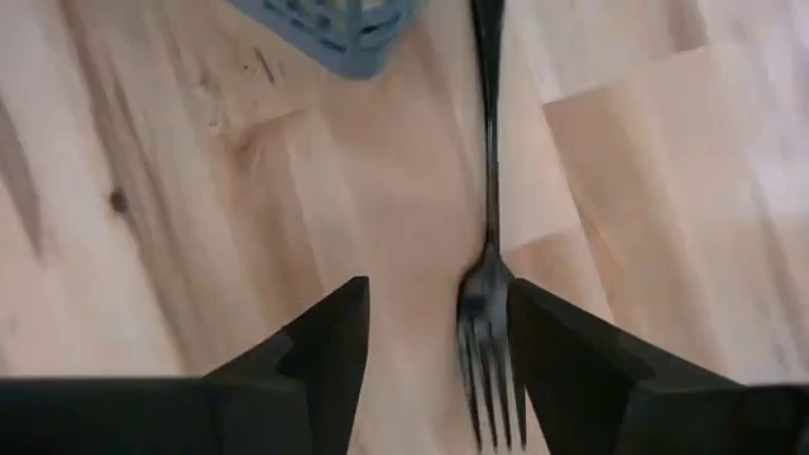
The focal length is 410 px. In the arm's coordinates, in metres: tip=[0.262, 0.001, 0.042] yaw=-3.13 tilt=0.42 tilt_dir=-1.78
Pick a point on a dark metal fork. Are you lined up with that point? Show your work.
Dark metal fork: pixel (487, 278)
Where the gripper would land: (415, 278)
Offset right in the image: about 0.029 m
Offset up in the image: about 0.000 m
Image right, in the arm's axes = (cos(yaw), sin(yaw)) = (cos(-3.13), sin(-3.13)) = (-1.000, -0.012)
Image up, in the arm's axes = (-sin(yaw), cos(yaw)) = (0.012, -1.000)
Move = offset right * image right + offset up * image up = 0.029 * (-1.000, -0.012) + 0.000 * (0.012, -1.000) = (-0.029, 0.000) m
New position = tip + move = (0.262, 0.001) + (-0.029, 0.000) = (0.233, 0.001) m
Length of the move = sqrt((-0.029)^2 + 0.000^2) = 0.029 m
Lined up (within 0.02 m)? 0.029 >= 0.02, so no
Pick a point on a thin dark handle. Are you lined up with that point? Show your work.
Thin dark handle: pixel (489, 86)
Where the gripper would land: (415, 278)
Offset right in the image: about 0.031 m
Offset up in the image: about 0.079 m
Image right, in the arm's axes = (cos(yaw), sin(yaw)) = (cos(-3.13), sin(-3.13)) = (-1.000, -0.012)
Image up, in the arm's axes = (-sin(yaw), cos(yaw)) = (0.012, -1.000)
Move = offset right * image right + offset up * image up = 0.031 * (-1.000, -0.012) + 0.079 * (0.012, -1.000) = (-0.030, -0.079) m
New position = tip + move = (0.262, 0.001) + (-0.030, -0.079) = (0.232, -0.078) m
Length of the move = sqrt((-0.030)^2 + (-0.079)^2) = 0.085 m
Lined up (within 0.02 m)? 0.085 >= 0.02, so no
